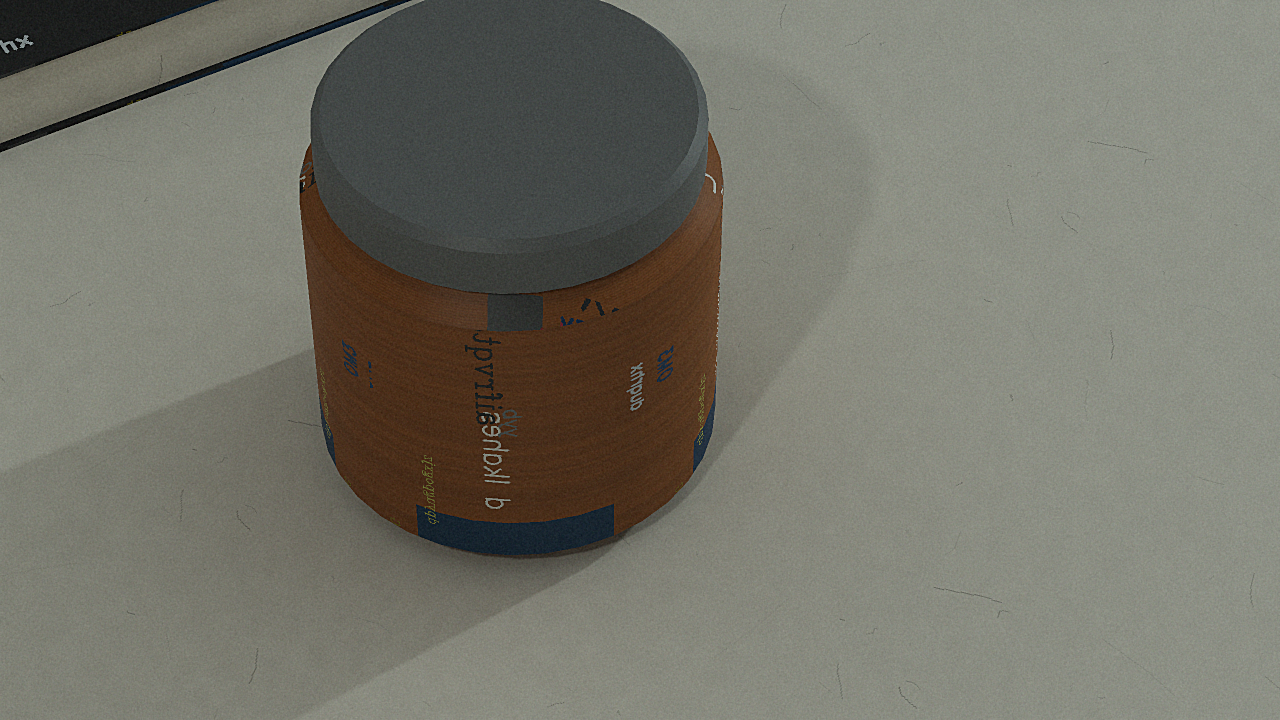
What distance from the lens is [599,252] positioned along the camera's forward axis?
1.961 feet

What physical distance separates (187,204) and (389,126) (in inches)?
5.31

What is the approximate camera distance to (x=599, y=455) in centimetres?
63.5

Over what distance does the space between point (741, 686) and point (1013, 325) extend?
0.124 meters

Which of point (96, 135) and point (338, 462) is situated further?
point (96, 135)

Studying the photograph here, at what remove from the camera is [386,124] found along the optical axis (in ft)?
2.015

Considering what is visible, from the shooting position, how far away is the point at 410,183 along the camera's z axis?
0.602 metres

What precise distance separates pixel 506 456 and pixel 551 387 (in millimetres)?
22

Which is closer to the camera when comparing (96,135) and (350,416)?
(350,416)

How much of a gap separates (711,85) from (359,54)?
157mm

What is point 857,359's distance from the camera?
2.300ft

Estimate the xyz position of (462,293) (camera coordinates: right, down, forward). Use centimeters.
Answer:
(-3.5, -1.3, 60.3)

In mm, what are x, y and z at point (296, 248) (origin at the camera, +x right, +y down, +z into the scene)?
(-82, -27, 725)

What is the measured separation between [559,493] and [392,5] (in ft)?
0.638

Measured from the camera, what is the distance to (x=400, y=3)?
0.787 metres

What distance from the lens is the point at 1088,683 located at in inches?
25.08

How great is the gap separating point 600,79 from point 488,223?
1.88 inches

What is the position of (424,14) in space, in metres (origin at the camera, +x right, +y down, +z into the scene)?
(-0.045, -0.072, 0.638)

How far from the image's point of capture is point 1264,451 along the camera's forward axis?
0.682 m

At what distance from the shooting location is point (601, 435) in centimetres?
63.1
